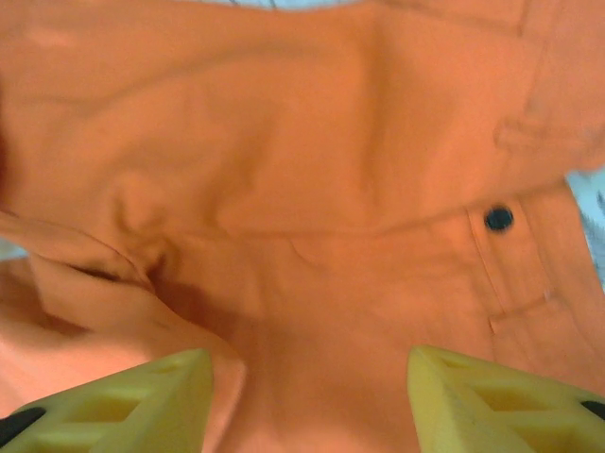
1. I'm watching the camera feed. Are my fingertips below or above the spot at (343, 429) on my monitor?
above
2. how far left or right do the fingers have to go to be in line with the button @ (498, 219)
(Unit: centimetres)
right 15 centimetres
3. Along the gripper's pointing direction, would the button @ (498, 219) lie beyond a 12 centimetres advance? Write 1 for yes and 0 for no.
1
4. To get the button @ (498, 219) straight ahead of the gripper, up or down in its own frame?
down
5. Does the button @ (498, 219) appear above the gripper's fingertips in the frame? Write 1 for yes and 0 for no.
1
